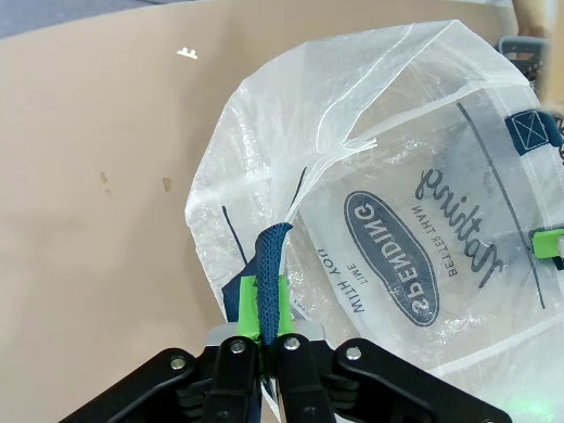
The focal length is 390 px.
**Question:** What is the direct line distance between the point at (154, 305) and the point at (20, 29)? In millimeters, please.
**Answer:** Around 1361 millimetres.

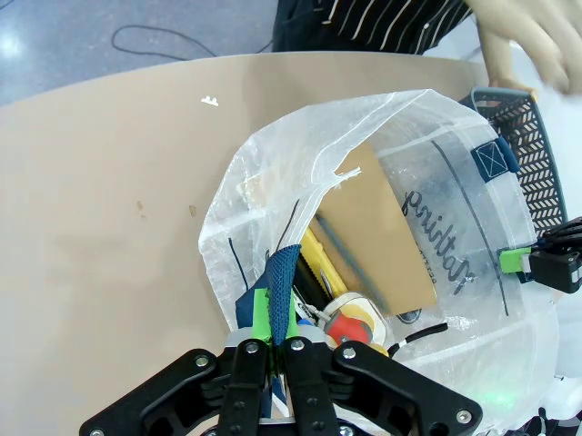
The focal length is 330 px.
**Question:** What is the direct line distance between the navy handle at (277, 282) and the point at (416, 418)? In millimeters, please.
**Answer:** Around 75 millimetres.

